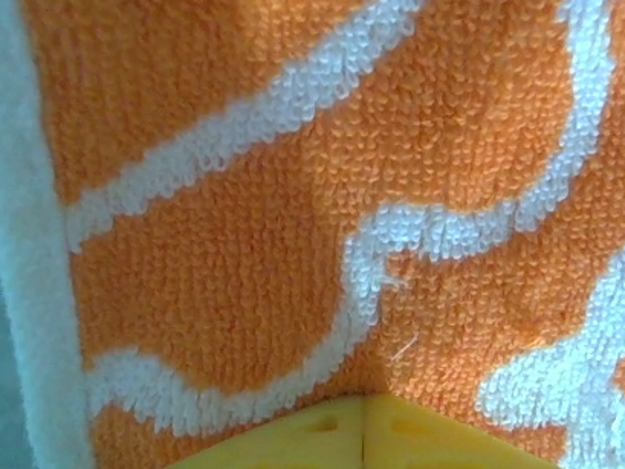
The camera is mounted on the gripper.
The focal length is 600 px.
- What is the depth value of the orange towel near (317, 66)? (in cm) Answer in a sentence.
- That's 7.0 centimetres.
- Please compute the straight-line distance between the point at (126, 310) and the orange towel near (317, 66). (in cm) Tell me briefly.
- Estimated: 4.1 centimetres.
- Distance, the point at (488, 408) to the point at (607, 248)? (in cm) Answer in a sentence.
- I'd say 3.0 centimetres.
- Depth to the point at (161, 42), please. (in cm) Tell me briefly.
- 6.8 centimetres from the camera.
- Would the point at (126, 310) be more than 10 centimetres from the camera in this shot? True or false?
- false
